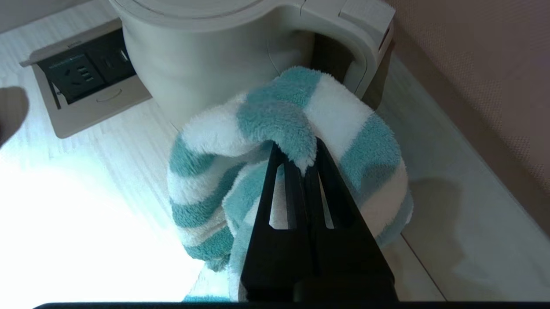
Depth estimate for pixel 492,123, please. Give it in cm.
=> 15.3 cm
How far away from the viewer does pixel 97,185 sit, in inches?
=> 12.1 in
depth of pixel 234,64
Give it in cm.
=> 16.5 cm
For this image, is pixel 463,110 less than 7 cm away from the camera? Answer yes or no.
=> no
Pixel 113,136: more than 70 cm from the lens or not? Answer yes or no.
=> no
